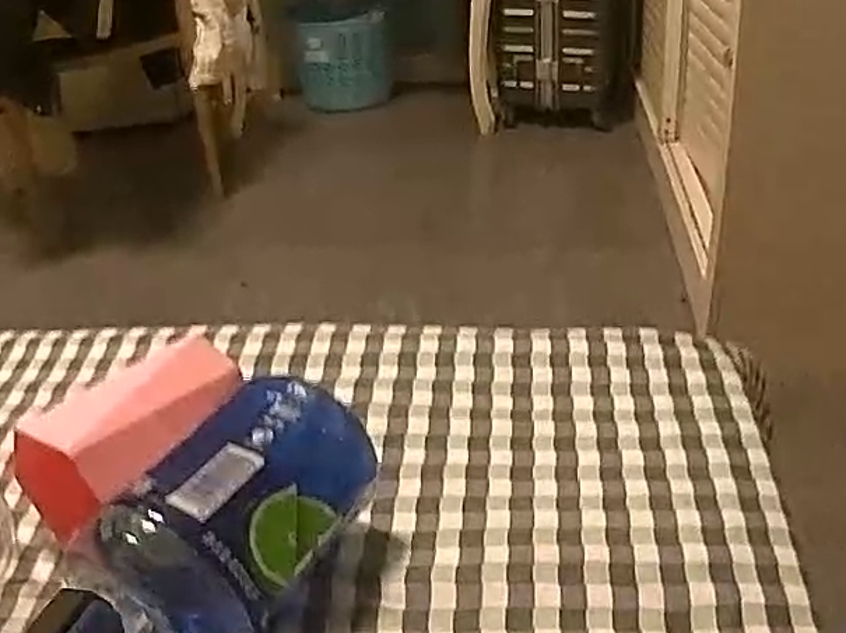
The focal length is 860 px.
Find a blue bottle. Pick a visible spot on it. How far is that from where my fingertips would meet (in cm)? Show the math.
Where the fingertips would meet: pixel (494, 591), depth ≈ 12.9 cm
Blue bottle: pixel (204, 552), depth ≈ 25.1 cm
Forward = object depth - fingertip depth = 25.1 - 12.9 = 12.2 cm
Right of the fingertips ≈ -8.8 cm
Down from the fingertips ≈ 2.5 cm
Straight-line distance = sqrt(forward^2 + right^2 + down^2) = sqrt(12.2^2 + (-8.8)^2 + 2.5^2) = 15.2 cm
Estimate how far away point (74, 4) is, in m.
1.366
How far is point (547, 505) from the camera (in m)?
0.350
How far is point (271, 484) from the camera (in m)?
0.282
